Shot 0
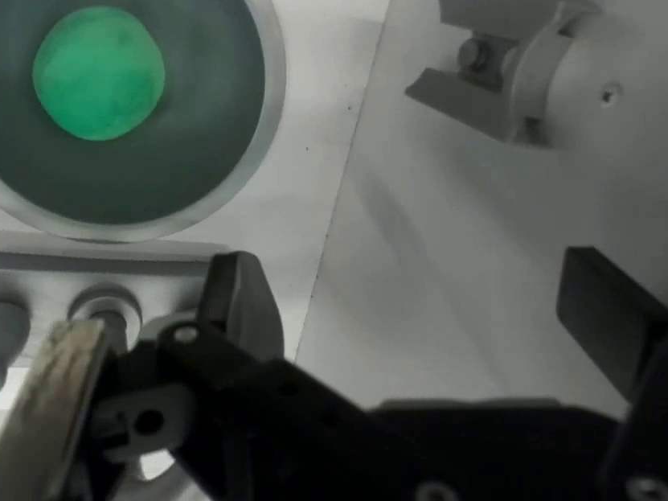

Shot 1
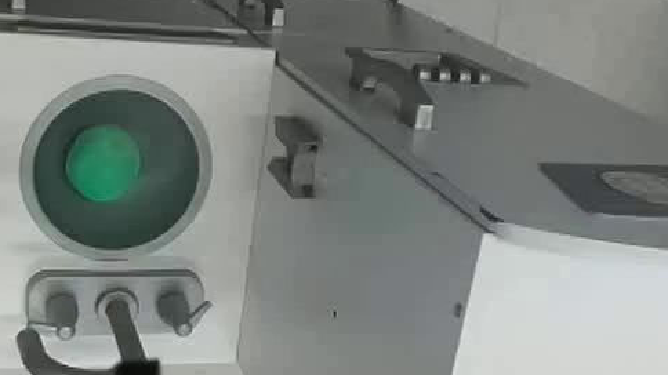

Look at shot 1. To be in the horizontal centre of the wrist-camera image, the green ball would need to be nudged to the right.
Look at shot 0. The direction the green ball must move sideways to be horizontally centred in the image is right.
